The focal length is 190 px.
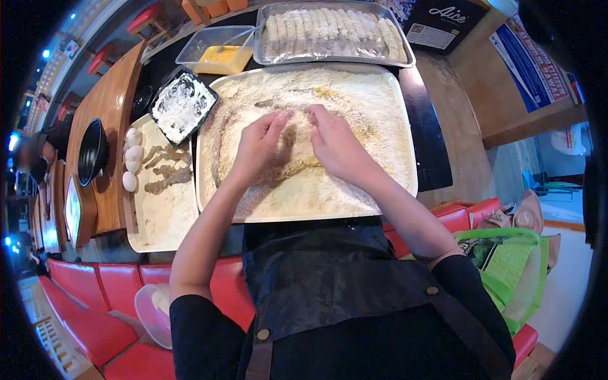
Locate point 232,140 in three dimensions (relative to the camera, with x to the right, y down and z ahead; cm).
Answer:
(-13.4, -11.8, 34.4)

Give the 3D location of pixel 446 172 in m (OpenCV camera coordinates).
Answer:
(0.307, -0.061, 0.324)

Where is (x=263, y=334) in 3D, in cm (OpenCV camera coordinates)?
(-4.5, 15.5, 18.4)

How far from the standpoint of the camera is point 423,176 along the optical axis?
32.3 centimetres

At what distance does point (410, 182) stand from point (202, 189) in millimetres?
398

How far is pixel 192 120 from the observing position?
0.33 meters

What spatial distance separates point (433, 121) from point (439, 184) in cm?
13.8

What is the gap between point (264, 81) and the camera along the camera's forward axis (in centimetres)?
33.1

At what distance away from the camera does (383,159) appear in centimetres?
31.8

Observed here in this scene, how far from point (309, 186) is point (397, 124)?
0.699ft

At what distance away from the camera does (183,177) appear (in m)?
0.34

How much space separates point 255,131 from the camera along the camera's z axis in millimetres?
267

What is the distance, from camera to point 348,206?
32.2 cm

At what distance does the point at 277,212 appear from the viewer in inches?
12.97

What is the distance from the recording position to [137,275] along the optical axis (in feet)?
1.97
